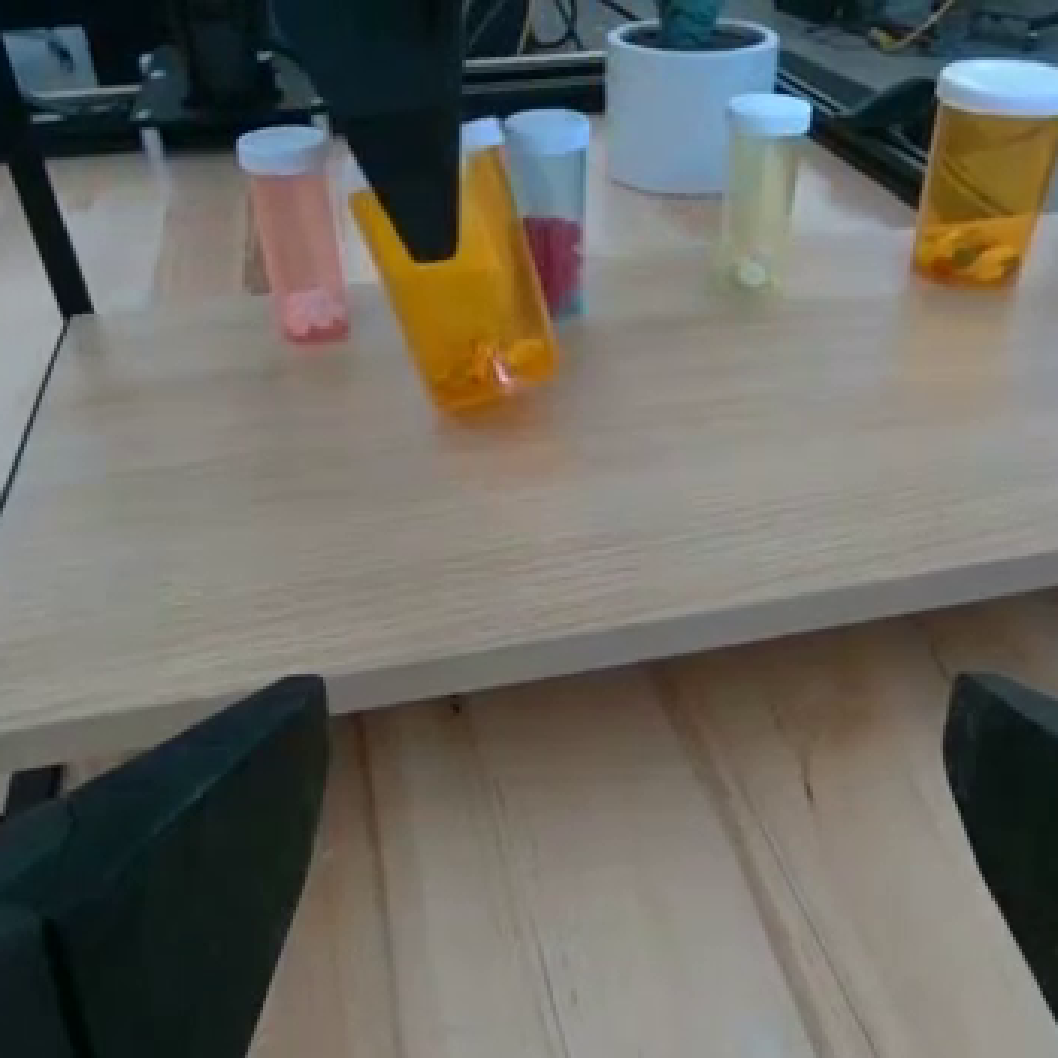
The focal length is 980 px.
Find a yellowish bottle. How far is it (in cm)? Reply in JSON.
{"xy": [470, 306], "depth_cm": 27.2}
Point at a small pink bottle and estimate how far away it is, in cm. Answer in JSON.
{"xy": [282, 152], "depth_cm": 30.1}
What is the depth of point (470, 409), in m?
0.307
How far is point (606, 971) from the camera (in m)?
0.213
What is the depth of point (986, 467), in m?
0.285
